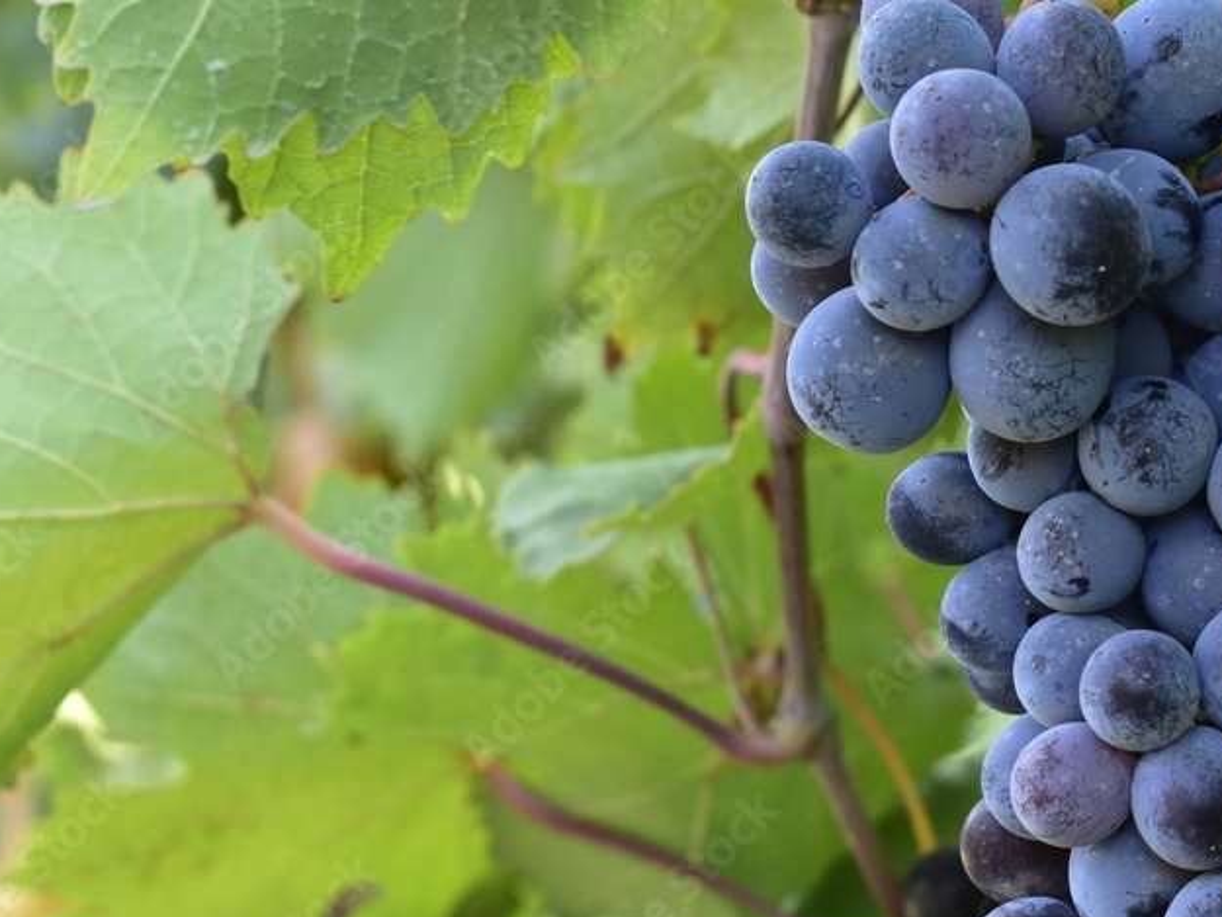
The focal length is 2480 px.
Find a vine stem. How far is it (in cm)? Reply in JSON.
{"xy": [526, 636], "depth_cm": 30.2}
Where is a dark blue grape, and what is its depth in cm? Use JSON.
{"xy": [1027, 370], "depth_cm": 22.3}
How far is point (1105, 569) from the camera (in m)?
0.229
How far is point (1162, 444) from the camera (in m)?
0.226
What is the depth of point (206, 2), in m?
0.257
